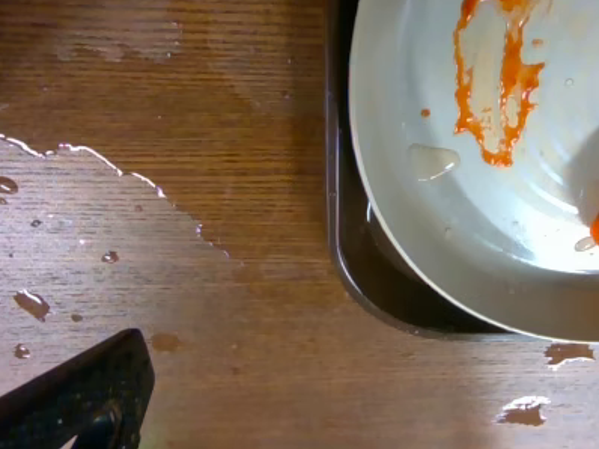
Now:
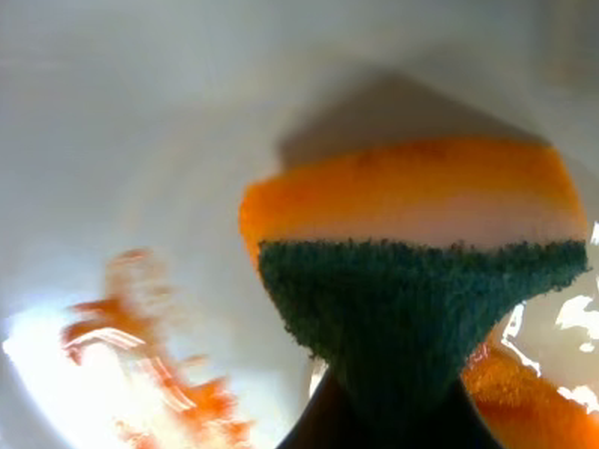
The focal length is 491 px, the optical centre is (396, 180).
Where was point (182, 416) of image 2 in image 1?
[503, 83]
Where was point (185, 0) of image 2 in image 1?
out of view
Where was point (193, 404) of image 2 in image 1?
[518, 73]
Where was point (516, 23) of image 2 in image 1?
out of view
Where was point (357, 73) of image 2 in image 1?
out of view
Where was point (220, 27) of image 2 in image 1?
out of view
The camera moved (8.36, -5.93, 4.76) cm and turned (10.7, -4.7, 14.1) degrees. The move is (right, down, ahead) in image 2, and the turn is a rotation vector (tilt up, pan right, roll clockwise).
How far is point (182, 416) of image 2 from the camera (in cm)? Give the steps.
Same point in image 1: (503, 83)
Lens distortion: small
Corrected for the turn = (503, 83) rotated by (-10.7, 4.7, -14.1) degrees = (527, 146)
Shift in x = 527 - 182 = 345 px
Pixels from centre = 527 - 396 = 131 px
Depth = (focal length × move right - pixels from centre × move ahead) / shift = (491 × 8.36 - 131 × 4.76) / 345 = (4104.76 - 623.56) / 345 = 3481.2 / 345 = 10.1 cm
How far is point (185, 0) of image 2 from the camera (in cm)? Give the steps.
Same point in image 1: out of view, so can't triangulate
Estimated depth ≈ 7.5 cm
